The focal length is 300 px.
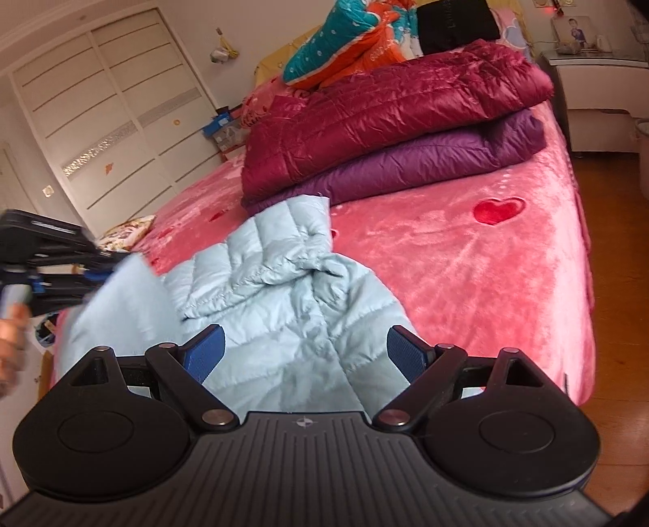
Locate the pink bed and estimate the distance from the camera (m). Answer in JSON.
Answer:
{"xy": [466, 276], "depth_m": 0.235}

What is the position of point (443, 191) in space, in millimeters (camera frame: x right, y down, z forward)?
(152, -104, 358)

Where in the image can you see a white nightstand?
(600, 81)

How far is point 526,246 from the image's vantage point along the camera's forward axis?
0.232 meters

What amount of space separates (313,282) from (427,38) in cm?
140.1

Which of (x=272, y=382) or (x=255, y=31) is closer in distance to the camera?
(x=272, y=382)

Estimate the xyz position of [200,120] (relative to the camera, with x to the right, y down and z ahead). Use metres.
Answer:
(-1.120, -1.372, 2.316)

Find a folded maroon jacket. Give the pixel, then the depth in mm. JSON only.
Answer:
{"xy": [385, 109], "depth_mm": 349}

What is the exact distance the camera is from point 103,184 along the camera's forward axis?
178.3 cm

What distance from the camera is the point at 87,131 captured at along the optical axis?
163.7 centimetres

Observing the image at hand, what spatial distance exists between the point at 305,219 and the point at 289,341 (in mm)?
181

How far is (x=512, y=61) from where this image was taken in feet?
0.896

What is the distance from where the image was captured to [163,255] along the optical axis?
2.066ft

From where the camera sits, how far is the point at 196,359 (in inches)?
3.94

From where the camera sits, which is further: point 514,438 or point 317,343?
point 317,343

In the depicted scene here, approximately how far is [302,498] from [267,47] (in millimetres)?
2482

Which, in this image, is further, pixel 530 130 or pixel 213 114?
pixel 213 114

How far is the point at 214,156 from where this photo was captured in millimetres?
2436

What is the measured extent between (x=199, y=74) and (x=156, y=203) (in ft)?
4.326

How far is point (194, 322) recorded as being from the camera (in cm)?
29.9
